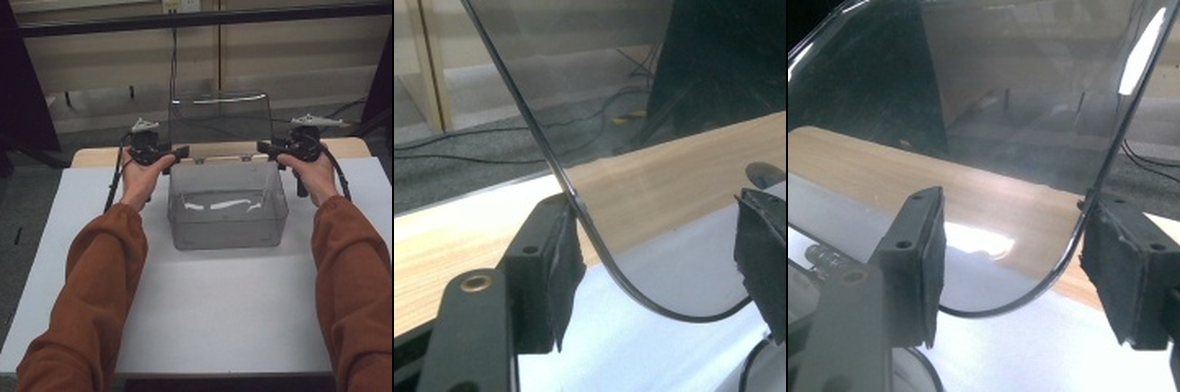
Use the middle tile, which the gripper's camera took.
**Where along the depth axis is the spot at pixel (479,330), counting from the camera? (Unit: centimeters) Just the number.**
6.0

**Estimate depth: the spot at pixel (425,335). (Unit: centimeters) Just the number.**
7.2

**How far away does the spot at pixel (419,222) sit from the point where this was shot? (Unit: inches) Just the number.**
9.7

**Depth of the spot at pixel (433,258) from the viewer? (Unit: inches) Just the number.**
8.9

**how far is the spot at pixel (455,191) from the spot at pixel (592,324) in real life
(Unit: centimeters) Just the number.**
108.8

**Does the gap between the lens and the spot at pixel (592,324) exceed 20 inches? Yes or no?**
no

